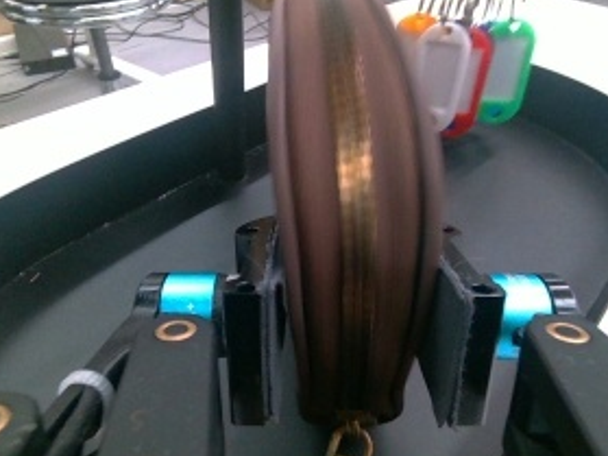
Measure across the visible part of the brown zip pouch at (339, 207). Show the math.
True size ≈ 2.9 cm
Edge pixels: (277, 207), (439, 207)
Size in the image = 439 − 277 = 162 px
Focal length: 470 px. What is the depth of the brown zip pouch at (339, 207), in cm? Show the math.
Distance = focal length × true size / size in the image = 470 × 2.9 / 162 = 8.4 cm
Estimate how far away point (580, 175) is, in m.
0.216
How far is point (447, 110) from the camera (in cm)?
20.5
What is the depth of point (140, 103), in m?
0.278
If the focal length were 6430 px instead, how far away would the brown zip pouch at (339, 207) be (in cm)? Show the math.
Distance = focal length × true size / size in the image = 6430 × 2.9 / 162 = 115.1 cm
